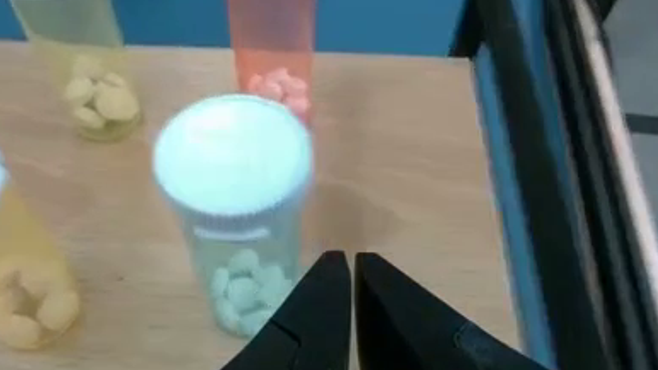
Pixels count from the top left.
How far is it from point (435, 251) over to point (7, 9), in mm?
Roughly 426 mm.
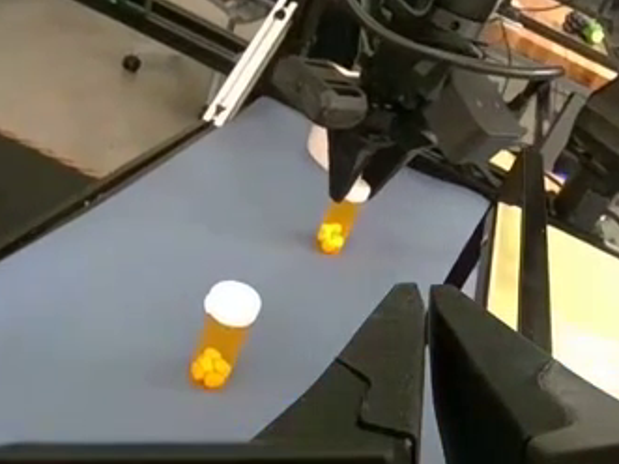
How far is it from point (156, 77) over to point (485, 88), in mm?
Roughly 2291 mm.
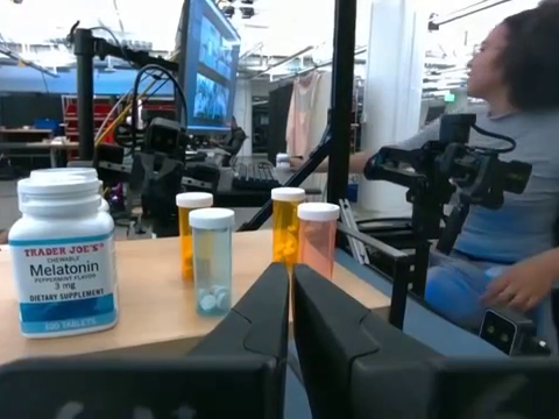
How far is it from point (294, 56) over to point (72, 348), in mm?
Roughly 4334 mm.
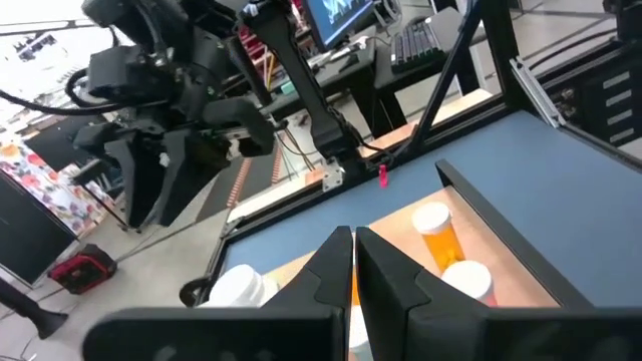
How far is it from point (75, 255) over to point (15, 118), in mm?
Roughly 2294 mm.
